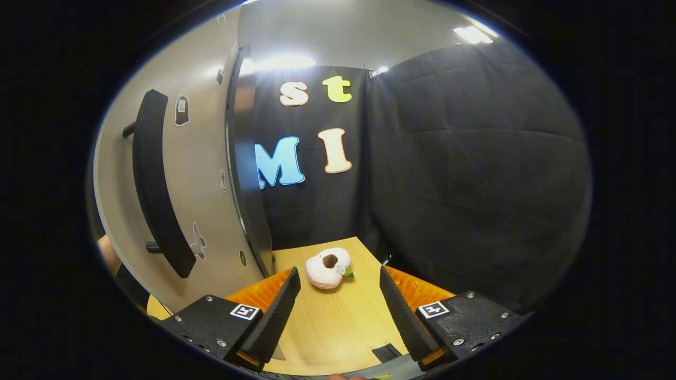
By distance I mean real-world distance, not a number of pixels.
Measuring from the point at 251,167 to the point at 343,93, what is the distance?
88.1 cm

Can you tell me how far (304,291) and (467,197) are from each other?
0.76 m

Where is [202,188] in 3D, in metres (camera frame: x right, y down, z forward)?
(-0.197, -0.009, 0.183)

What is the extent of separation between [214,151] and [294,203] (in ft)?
2.15

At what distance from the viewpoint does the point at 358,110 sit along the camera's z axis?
980 mm

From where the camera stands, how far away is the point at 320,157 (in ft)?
3.01

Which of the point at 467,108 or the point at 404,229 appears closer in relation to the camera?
the point at 467,108

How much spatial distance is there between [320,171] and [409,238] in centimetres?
64.1

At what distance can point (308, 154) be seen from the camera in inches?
35.31

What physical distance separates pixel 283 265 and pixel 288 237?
248mm

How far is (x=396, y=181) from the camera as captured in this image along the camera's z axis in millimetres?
872

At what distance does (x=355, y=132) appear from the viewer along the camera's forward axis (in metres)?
0.97

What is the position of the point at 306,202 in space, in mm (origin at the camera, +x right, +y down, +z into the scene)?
(-175, 56, 901)

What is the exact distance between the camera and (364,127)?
99.2cm

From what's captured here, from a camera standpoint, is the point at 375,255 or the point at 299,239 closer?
the point at 299,239

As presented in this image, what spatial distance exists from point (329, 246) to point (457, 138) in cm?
82.7

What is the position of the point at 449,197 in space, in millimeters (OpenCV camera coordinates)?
(487, 16, 627)

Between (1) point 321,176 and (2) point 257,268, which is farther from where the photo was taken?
(1) point 321,176

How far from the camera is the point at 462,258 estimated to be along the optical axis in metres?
0.55

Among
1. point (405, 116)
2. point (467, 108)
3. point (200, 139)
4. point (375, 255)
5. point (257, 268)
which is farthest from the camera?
point (375, 255)

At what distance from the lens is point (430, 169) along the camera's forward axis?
2.287 ft

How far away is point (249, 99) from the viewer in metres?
0.46

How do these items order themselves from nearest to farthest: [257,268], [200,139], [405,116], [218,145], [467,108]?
[200,139] < [218,145] < [257,268] < [467,108] < [405,116]
